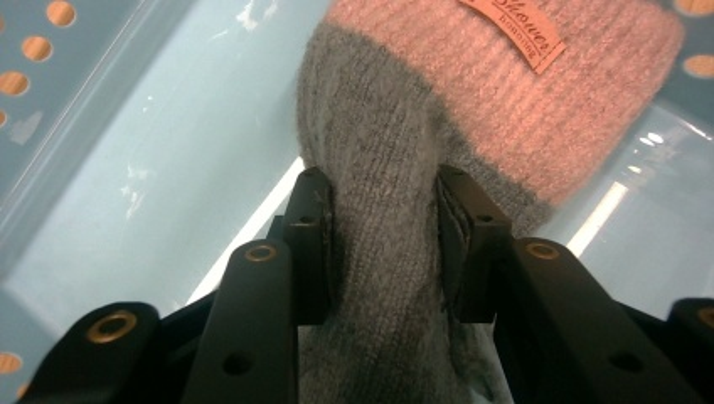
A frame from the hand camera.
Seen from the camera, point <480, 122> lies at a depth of 9.0 centimetres.
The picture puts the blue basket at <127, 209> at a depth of 14.6 centimetres.
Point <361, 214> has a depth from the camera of 8.6 centimetres.
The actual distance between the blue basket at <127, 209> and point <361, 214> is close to 11.1 centimetres.
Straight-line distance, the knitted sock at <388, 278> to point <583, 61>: 7.0 centimetres.
